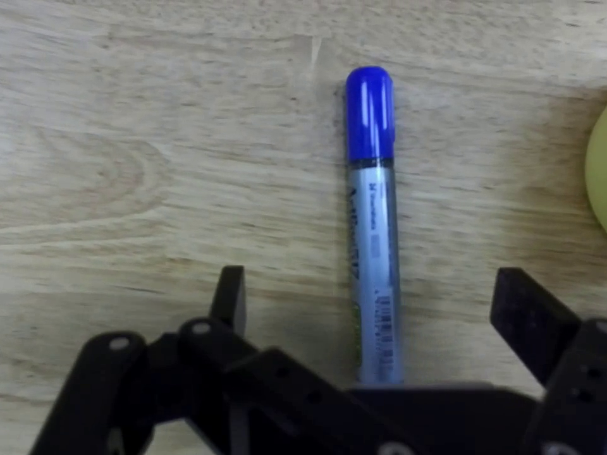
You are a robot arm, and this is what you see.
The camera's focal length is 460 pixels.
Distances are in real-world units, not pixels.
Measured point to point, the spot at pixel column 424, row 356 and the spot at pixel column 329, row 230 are 6.6 cm apart.
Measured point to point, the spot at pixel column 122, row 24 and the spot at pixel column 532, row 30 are 17.0 cm apart.
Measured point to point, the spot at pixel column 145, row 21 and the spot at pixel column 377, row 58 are 9.5 cm apart.
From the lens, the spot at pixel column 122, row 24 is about 18.5 cm away.
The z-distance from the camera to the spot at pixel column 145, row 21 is 18.6 cm.
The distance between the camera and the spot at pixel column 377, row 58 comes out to 19.4 cm.
